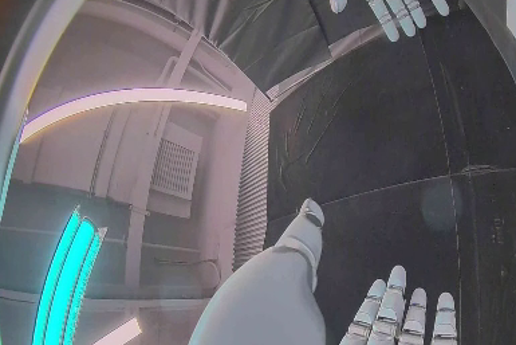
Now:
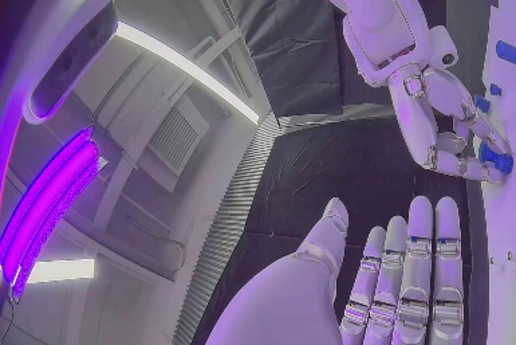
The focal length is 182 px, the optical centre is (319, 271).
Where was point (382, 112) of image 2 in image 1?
[374, 32]
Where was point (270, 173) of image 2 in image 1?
[276, 150]
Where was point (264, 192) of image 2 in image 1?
[276, 172]
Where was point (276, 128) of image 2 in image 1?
[268, 103]
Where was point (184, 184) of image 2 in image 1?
[197, 204]
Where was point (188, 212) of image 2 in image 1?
[210, 228]
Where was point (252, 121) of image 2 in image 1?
[241, 110]
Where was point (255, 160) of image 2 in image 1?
[257, 146]
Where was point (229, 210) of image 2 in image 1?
[248, 206]
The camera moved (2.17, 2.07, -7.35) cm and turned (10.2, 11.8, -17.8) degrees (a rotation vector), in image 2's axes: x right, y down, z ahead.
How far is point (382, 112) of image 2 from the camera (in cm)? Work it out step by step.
Match in image 1: (374, 32)
Lens distortion: too large to triangulate
Depth ≈ 103.1 cm
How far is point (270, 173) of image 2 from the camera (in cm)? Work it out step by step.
Match in image 1: (276, 150)
Lens distortion: too large to triangulate
Depth ≈ 122.5 cm
